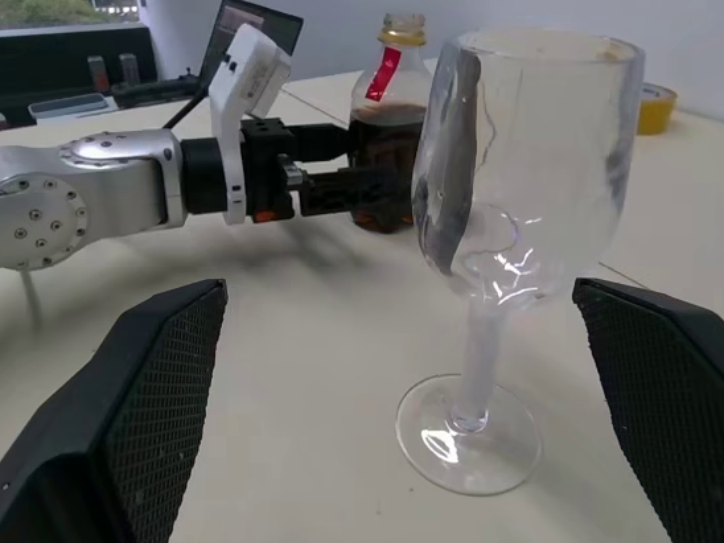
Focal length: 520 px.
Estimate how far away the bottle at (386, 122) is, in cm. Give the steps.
Physical span ≈ 15.3 cm
Edges: (371, 230), (401, 15)
Span in the image = √((401 − 371)² + (230 − 15)²) = 217 px
Depth = focal length × physical span / span in the image = 520 × 15.3 / 217 = 36.7 cm
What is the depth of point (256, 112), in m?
0.312
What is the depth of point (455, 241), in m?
0.175
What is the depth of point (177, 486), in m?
0.075
